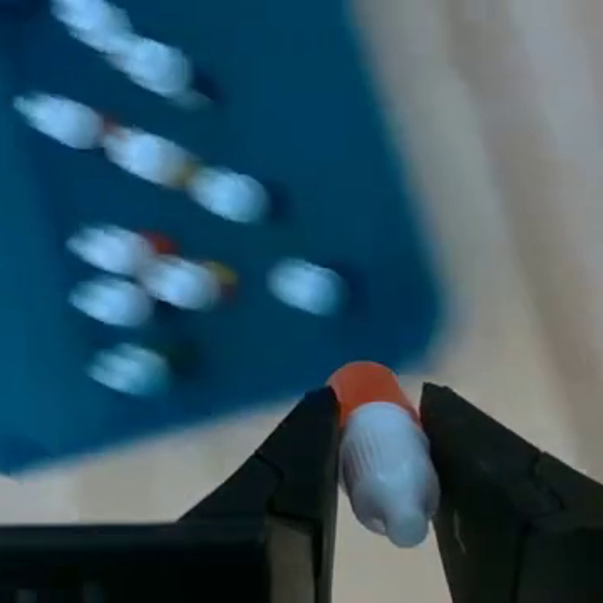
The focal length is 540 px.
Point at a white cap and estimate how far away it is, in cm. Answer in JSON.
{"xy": [381, 456], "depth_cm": 8.5}
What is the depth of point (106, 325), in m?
0.260
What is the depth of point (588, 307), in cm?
21.4
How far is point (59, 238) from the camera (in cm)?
26.1
